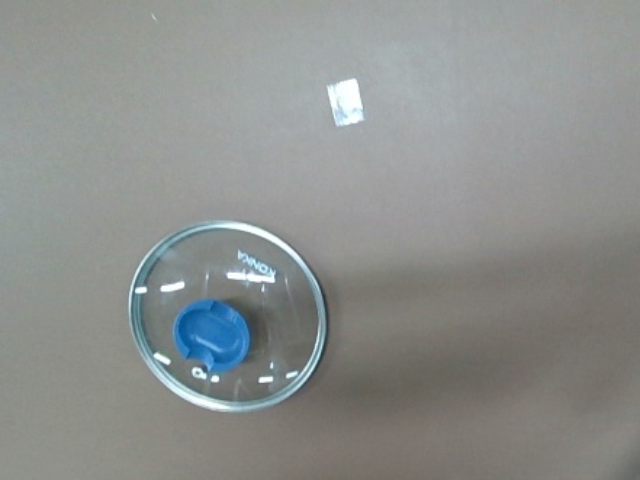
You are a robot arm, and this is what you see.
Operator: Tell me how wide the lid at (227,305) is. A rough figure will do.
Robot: About 17 cm, judging by the image.
